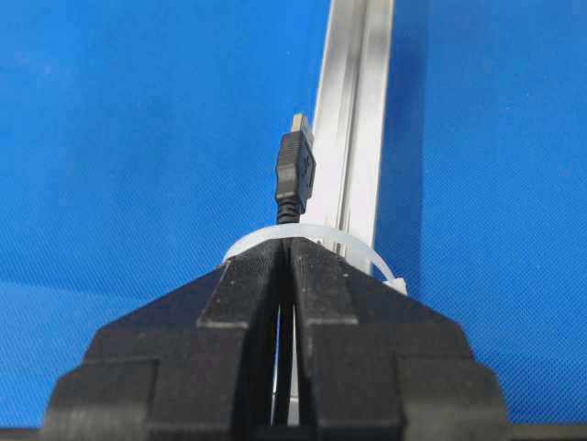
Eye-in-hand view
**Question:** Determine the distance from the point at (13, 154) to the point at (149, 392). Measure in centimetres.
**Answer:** 23.7 centimetres

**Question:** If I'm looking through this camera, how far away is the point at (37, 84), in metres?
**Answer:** 0.291 metres

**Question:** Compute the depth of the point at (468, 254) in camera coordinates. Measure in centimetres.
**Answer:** 25.0 centimetres

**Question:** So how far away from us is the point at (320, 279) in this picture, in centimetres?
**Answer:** 10.8 centimetres

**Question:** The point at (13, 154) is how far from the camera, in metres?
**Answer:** 0.271 metres

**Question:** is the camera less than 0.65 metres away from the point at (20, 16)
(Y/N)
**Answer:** Y

